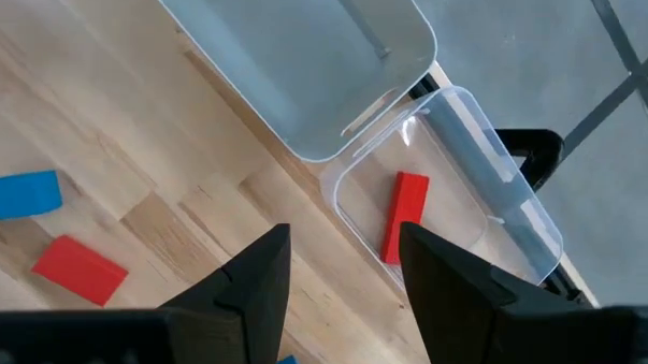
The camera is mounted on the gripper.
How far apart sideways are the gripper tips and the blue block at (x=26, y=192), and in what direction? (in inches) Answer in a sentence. To line the gripper up with the blue block at (x=26, y=192), it needs to move 8.7 in left.
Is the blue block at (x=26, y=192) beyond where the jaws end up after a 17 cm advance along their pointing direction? no
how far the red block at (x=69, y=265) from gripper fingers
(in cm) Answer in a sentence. Measured from the fingertips, the red block at (x=69, y=265) is 27.6 cm away.
